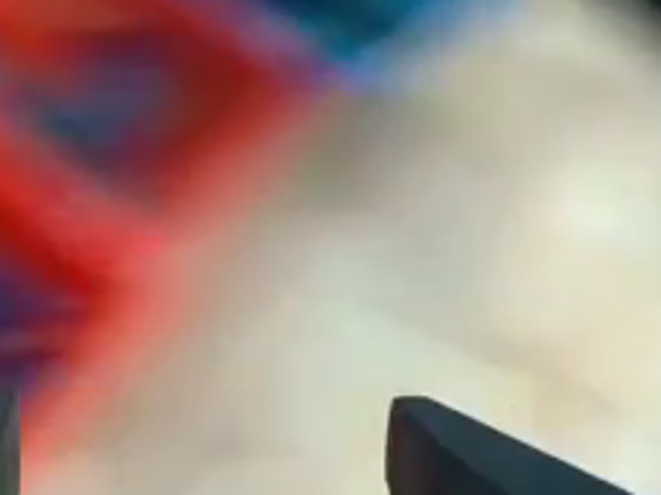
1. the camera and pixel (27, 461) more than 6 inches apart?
yes
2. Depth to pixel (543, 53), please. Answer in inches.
around 19.8 inches
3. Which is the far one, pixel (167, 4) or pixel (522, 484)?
pixel (167, 4)
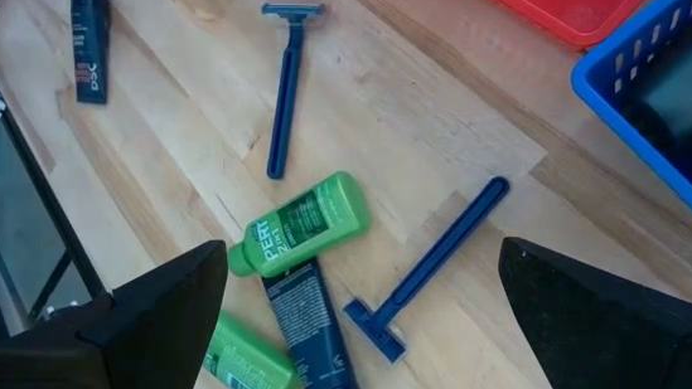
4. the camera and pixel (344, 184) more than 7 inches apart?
yes
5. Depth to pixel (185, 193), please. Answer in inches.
around 12.5 inches
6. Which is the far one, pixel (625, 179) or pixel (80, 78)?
pixel (80, 78)
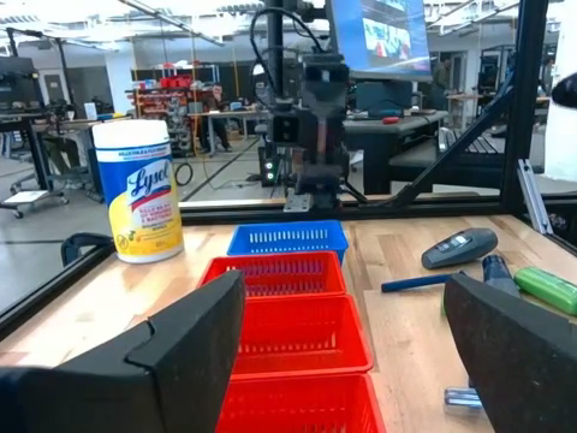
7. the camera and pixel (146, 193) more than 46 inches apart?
no
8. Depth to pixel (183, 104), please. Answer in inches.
around 154.4 inches
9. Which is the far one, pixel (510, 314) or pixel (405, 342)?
pixel (405, 342)
